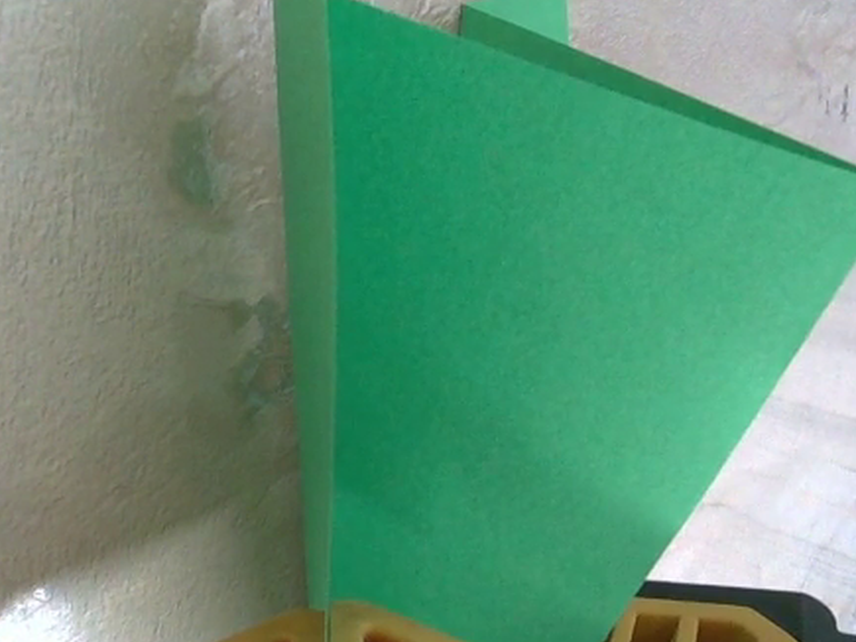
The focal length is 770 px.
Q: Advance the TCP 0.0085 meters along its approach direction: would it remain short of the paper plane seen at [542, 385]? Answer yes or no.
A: Yes.
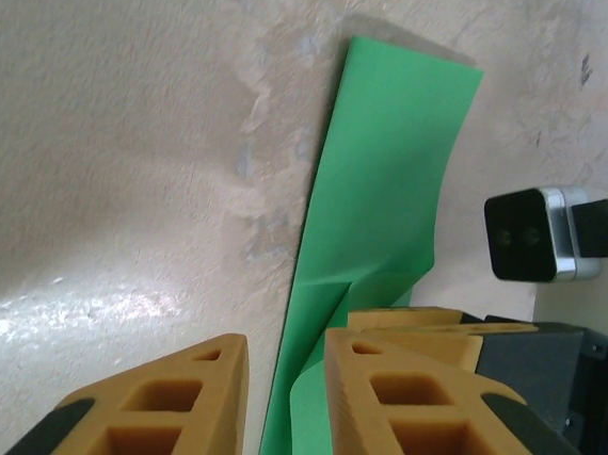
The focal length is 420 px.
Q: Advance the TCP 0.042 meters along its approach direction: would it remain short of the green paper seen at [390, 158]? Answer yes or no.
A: Yes.
